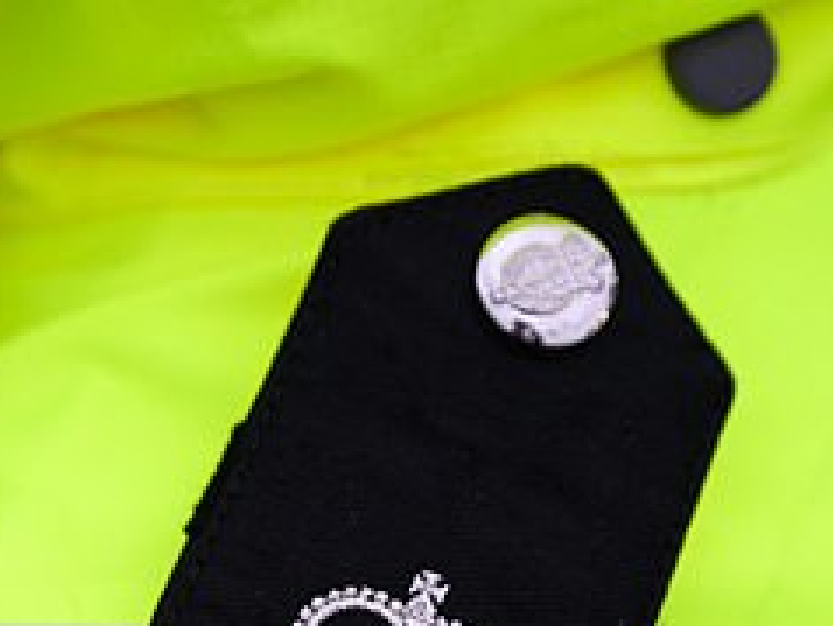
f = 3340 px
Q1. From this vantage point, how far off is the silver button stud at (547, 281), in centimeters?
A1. Roughly 39cm.

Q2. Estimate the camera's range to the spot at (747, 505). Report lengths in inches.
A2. Roughly 16in.

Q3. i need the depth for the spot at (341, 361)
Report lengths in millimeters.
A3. Around 388mm.

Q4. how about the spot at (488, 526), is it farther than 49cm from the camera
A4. No

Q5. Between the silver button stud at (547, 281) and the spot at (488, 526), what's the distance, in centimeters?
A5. 3cm

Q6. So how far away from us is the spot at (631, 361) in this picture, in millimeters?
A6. It's roughly 393mm from the lens.

